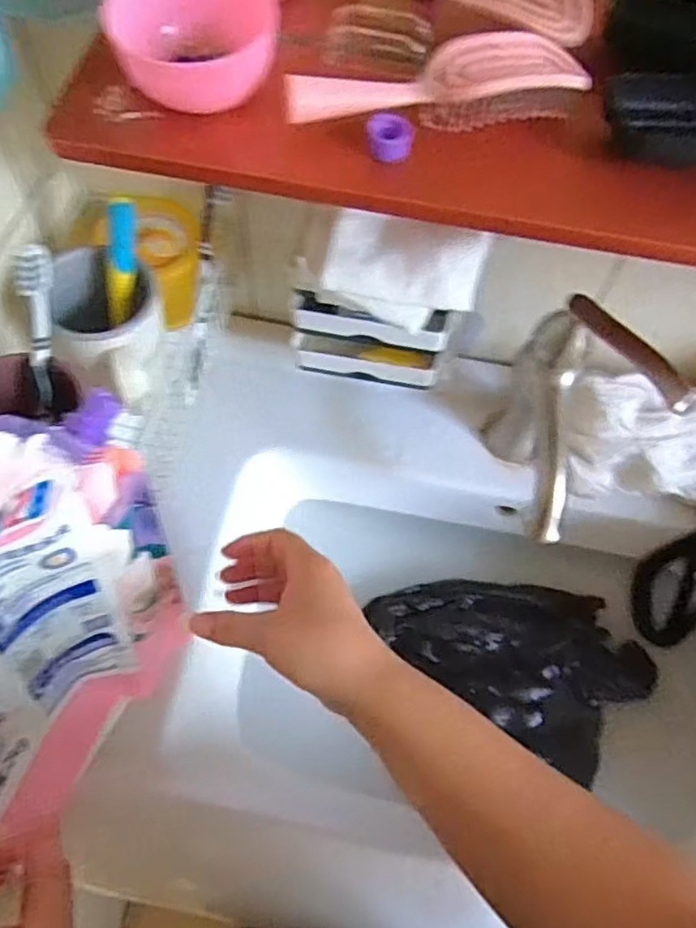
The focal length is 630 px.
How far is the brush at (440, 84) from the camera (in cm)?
35.1
